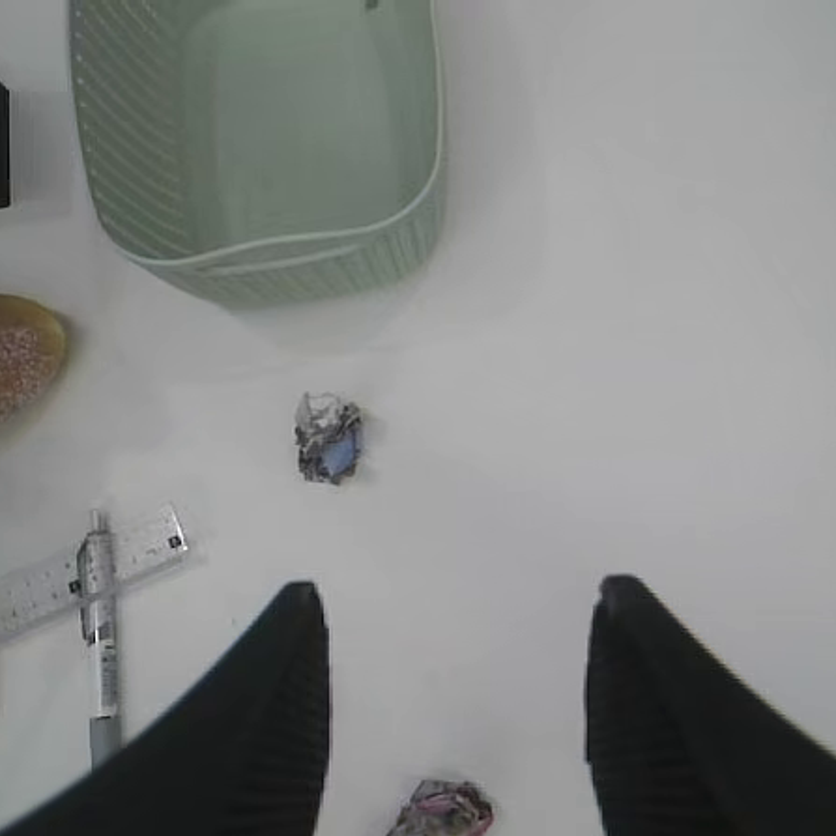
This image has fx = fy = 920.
How far away along the pointing direction is the basket located at x=260, y=253 from the gripper fingertips in inches?
I'd say 10.5 in.
State the lateral offset of the basket located at x=260, y=253 with respect to the gripper tips. Use inches.
Just about 2.8 in left.
